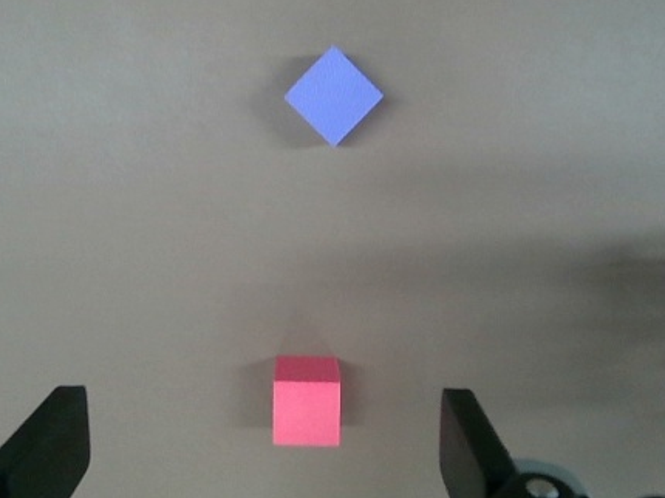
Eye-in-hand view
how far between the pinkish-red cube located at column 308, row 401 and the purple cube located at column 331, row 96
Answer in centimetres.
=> I get 26.9cm.
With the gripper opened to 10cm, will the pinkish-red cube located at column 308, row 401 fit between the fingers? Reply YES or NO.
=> YES
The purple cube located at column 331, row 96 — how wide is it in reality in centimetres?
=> 6.4cm, roughly.
